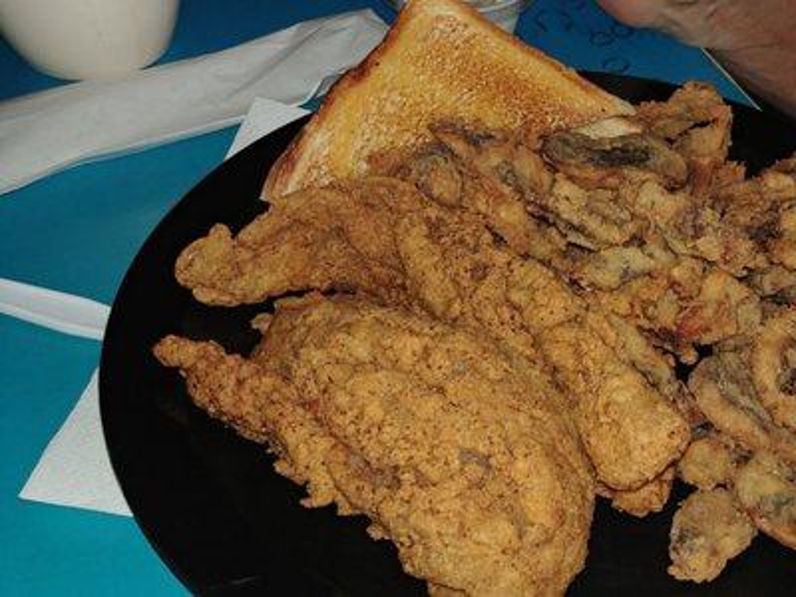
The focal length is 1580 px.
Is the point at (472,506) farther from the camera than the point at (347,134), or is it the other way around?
the point at (347,134)
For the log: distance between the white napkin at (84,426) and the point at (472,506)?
14.6 centimetres
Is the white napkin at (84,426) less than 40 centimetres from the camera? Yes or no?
no
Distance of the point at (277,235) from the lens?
47.4 centimetres
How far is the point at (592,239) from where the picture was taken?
47.0 centimetres
